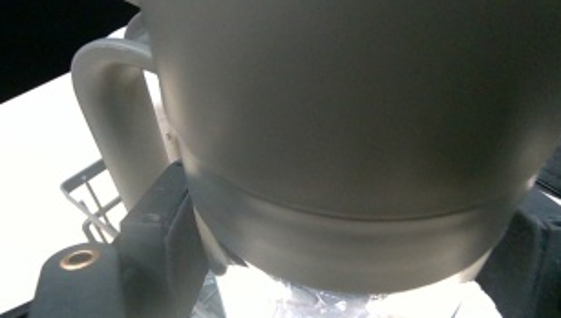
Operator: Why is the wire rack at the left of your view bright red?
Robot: It isn't red; it's grey.
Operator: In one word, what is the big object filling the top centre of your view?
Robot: Mug
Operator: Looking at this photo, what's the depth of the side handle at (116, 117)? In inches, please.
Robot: around 3.4 inches
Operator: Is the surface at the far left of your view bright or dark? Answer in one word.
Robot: Bright
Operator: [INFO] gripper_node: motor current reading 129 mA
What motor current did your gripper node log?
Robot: The logged motor current was 129 mA.
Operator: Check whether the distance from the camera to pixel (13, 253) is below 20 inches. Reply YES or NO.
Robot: YES
